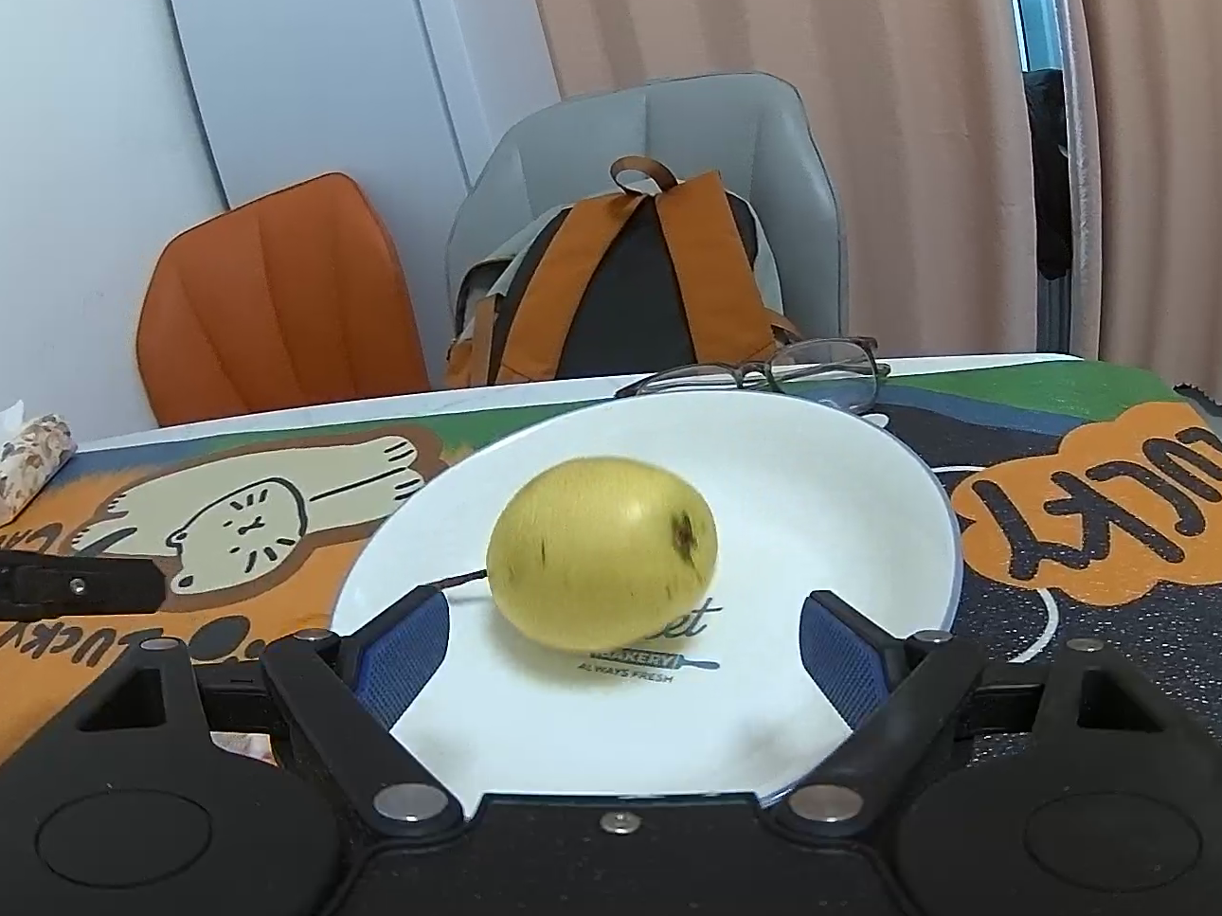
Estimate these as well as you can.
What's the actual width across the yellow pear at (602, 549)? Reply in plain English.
Approximately 7.0cm.
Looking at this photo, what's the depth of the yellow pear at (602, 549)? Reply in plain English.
The yellow pear at (602, 549) sits about 19.6cm away.
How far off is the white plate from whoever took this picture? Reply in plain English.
The depth is 25.1cm.
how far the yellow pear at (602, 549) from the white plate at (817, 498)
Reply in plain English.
Estimated: 9.5cm.
